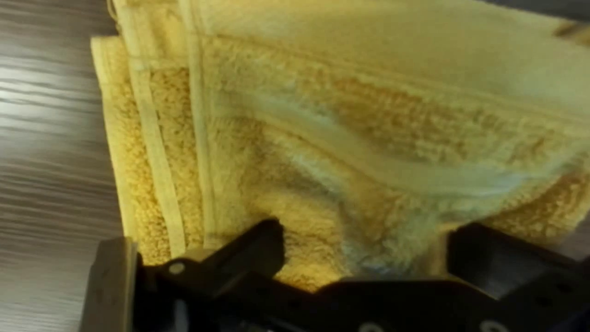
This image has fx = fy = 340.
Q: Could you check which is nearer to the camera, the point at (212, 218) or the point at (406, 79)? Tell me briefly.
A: The point at (406, 79) is closer.
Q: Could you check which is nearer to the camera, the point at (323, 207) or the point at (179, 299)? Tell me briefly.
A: The point at (179, 299) is closer.
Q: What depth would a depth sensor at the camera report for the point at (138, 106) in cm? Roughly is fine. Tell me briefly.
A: About 12 cm from the camera.
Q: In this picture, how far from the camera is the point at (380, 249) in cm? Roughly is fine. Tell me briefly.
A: The camera is 13 cm from the point at (380, 249).
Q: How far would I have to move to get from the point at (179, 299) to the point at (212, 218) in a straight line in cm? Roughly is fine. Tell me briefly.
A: Around 5 cm.
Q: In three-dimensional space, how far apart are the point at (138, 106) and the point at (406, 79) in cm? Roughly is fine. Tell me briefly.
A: It comes to 9 cm.
